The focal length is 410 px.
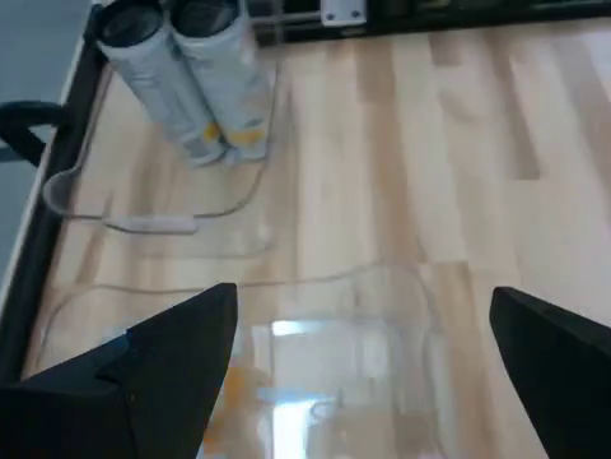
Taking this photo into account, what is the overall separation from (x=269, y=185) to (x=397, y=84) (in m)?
0.181

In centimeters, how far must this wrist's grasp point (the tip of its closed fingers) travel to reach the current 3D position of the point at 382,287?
24.9

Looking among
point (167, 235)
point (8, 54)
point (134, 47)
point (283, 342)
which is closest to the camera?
point (134, 47)

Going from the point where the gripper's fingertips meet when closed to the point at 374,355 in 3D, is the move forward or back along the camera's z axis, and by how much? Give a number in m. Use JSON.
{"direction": "forward", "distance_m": 0.219}

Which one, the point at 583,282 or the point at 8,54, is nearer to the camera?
the point at 583,282

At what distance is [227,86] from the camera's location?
1.088 ft

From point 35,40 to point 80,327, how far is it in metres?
1.913

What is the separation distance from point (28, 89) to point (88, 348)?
67.80 inches

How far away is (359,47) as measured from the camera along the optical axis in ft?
1.542

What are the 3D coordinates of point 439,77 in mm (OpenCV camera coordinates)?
(146, -165, 441)

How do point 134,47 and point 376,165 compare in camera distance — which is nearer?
point 134,47

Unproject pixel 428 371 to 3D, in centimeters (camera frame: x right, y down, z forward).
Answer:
(9.7, 11.2, 31.7)

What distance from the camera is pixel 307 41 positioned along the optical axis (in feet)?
1.581

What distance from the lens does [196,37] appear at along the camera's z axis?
11.62 inches

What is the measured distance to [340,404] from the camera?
317 mm

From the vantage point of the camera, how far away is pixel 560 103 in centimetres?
41.1

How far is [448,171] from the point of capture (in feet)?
1.285

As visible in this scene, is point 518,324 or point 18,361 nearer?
point 518,324

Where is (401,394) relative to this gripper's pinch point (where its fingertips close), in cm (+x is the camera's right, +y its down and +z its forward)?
(5.8, 10.7, 20.5)

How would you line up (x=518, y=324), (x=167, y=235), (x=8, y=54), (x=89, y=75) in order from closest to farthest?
(x=518, y=324)
(x=167, y=235)
(x=89, y=75)
(x=8, y=54)

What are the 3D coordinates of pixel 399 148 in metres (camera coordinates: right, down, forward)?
(0.094, -0.081, 0.410)

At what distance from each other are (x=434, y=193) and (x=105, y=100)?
37.3 cm

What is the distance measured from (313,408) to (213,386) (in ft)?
0.825

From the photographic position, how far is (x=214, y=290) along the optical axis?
0.103 m

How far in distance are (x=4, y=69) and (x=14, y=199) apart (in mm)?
642

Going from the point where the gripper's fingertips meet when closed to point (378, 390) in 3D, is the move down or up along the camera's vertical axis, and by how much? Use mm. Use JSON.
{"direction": "down", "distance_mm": 105}

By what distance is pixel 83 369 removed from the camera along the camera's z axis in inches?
2.55
